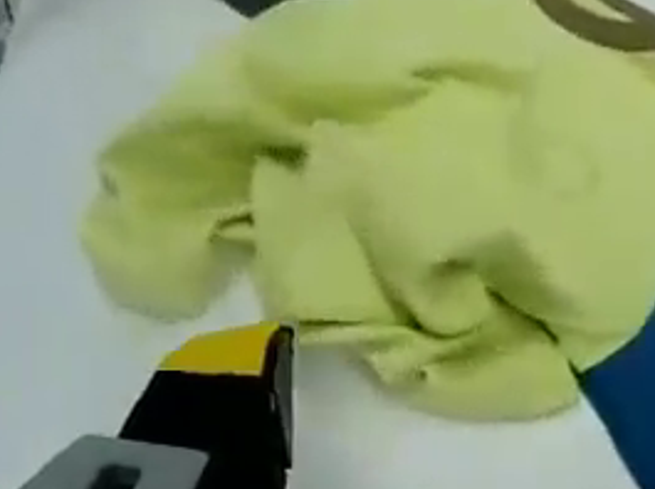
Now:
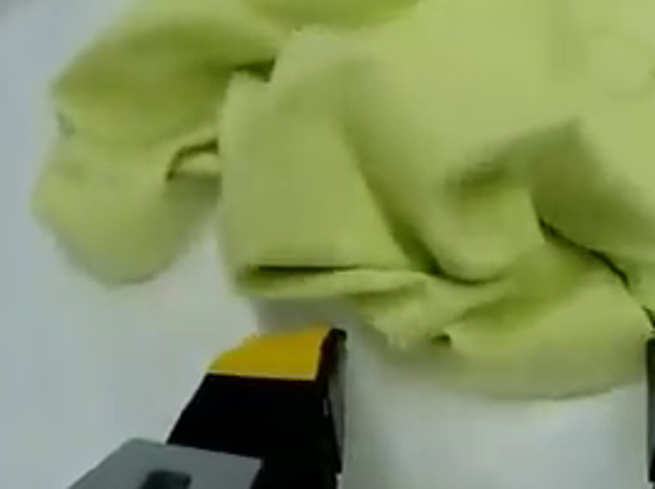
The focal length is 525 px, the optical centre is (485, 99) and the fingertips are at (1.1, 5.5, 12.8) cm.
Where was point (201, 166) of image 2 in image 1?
[237, 234]
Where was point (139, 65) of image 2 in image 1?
[178, 142]
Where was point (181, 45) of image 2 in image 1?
[216, 130]
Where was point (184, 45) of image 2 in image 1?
[218, 131]
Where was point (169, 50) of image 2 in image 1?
[206, 133]
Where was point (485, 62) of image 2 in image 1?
[462, 161]
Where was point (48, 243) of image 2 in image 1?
[91, 283]
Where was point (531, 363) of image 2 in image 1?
[487, 396]
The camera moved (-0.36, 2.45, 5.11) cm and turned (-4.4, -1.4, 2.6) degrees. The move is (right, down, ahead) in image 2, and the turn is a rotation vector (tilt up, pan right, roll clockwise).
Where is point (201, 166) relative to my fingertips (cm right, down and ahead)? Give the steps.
In image 1: (237, 234)
Lens distortion: large, but it has little effect on this depth
Corrected for the turn = (237, 234) rotated by (4.4, 1.4, -2.6) degrees = (262, 201)
Parallax in x = 262 - 201 = 61 px
Pixels from centre = 262 - 485 = -223 px
Depth = (focal length * move right - pixels from centre * move ahead) / parallax = (525 * (-0.36) - (-223) * 5.11) / 61 = (-189 - (-1139.53)) / 61 = 950.53 / 61 = 15.6 cm
Right of the camera: about -9.5 cm
Down from the camera: about 2.2 cm
Offset = (right, down, depth) - fingertips = (-9.5, 2.2, 15.6) - (1.1, 5.5, 12.8) = (-10.6, -3.3, 2.8) cm
Between the fingers? no
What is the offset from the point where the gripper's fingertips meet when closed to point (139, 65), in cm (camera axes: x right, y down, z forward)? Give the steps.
In image 1: (178, 142)
Lens distortion: too large to triangulate
Depth by eye: about 16.7 cm
Right of the camera: about -13.1 cm
Down from the camera: about -1.3 cm
Offset = (right, down, depth) - fingertips = (-13.1, -1.3, 16.7) - (1.1, 5.5, 12.8) = (-14.2, -6.8, 3.9) cm
Between the fingers? no
